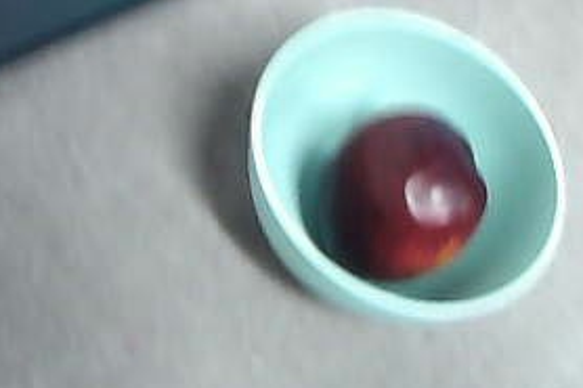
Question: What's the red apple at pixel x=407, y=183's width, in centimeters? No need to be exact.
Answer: approx. 6 cm

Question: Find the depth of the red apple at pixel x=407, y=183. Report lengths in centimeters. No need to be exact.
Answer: approx. 33 cm

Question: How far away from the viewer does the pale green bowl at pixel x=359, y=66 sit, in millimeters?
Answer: approx. 372 mm

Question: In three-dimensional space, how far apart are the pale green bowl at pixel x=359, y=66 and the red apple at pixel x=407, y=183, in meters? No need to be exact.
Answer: approx. 0.07 m

